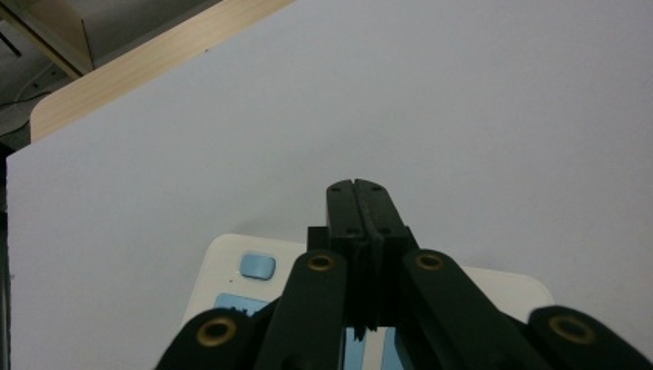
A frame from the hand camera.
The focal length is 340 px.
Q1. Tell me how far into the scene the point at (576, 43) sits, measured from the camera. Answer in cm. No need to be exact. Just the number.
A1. 24

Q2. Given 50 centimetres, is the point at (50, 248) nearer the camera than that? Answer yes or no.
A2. yes

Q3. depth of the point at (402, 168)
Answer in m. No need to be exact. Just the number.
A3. 0.22

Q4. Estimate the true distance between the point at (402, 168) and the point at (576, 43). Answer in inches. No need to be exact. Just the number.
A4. 6

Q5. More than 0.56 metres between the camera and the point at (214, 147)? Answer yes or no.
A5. no

